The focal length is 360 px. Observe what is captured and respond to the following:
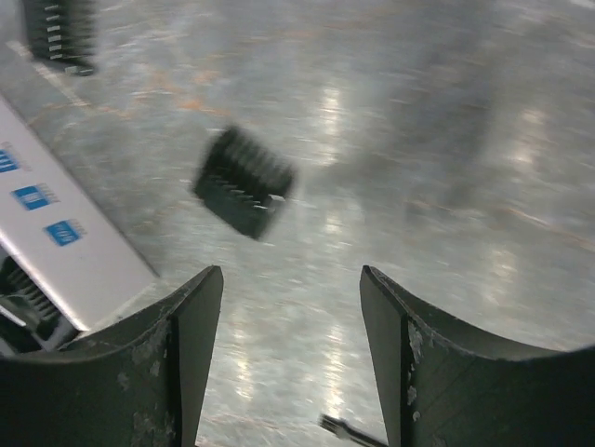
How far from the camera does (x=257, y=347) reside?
9.71 inches

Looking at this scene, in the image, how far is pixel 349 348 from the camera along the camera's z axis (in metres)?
0.22

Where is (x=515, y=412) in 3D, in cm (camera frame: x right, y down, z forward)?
(3.2, 2.7, 5.3)

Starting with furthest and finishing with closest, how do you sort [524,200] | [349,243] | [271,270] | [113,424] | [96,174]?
[96,174], [271,270], [349,243], [524,200], [113,424]

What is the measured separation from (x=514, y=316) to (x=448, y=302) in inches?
1.16

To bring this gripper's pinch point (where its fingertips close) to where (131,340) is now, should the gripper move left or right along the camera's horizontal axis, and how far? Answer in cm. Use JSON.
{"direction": "left", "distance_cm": 3.3}

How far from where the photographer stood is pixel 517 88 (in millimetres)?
137

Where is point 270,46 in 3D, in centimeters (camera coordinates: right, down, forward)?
(-1.2, -8.2, 16.6)

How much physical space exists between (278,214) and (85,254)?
0.13 meters

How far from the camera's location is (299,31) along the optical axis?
159 mm

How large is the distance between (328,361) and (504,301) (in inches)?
4.26

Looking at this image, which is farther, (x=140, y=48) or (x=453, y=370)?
(x=140, y=48)

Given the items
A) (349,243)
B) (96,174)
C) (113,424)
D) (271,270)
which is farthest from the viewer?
(96,174)

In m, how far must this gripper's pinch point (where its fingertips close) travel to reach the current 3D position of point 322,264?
0.05

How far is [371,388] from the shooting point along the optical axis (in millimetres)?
222

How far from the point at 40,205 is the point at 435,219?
0.761 ft

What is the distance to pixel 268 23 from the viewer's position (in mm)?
163

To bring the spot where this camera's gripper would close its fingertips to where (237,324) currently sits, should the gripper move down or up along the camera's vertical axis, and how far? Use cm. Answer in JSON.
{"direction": "down", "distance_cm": 4.7}

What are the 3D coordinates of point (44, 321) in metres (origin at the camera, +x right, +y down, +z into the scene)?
(-0.172, 0.066, 0.246)

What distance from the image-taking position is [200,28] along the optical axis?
0.577ft

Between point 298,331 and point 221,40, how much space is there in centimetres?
16.8

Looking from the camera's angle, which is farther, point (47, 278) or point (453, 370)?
point (47, 278)

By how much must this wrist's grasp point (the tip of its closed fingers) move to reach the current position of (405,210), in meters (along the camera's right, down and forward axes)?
(0.054, -0.027, 0.022)

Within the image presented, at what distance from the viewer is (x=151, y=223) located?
0.24 m

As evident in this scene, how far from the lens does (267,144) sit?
18.6 cm

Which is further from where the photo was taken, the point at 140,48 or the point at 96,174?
the point at 96,174

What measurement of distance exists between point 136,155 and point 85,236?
6.5cm
